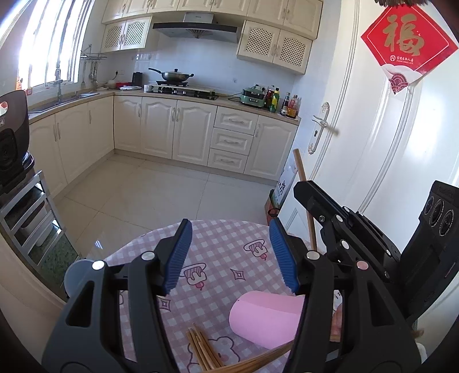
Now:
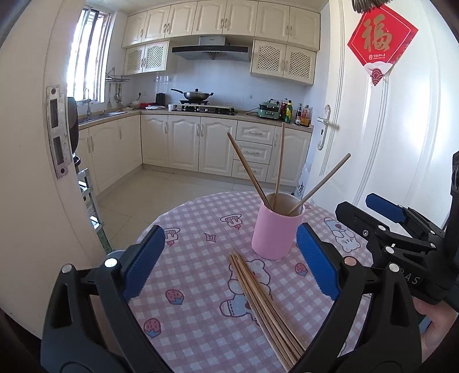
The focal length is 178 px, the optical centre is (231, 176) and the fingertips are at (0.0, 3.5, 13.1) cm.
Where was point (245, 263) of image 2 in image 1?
[208, 342]
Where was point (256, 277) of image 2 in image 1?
[221, 360]
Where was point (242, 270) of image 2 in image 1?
[203, 352]
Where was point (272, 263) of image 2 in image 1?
[243, 341]
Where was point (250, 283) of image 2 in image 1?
[212, 367]
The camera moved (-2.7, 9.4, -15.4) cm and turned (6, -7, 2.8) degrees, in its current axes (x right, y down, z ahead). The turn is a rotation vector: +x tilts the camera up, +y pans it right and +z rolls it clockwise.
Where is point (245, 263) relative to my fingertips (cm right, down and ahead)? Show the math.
Match in image 1: (208, 342)
Lens distortion: too large to triangulate
Estimated depth ≈ 29.1 cm
Right of the camera ≈ 2.6 cm
Down from the camera ≈ 15.5 cm
From the fingertips = (right, down, depth) - fingertips = (2.6, 15.5, 29.1) - (0.0, 3.5, 13.1) = (2.6, 12.0, 16.0) cm
Between the fingers? no
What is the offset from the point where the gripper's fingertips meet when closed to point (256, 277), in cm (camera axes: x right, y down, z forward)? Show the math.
Match in image 1: (221, 360)
Lens distortion: too large to triangulate
Estimated depth ≈ 26.8 cm
Right of the camera ≈ 4.4 cm
Down from the camera ≈ 17.4 cm
From the fingertips = (right, down, depth) - fingertips = (4.4, 17.4, 26.8) - (0.0, 3.5, 13.1) = (4.4, 13.9, 13.7) cm
Between the fingers? no
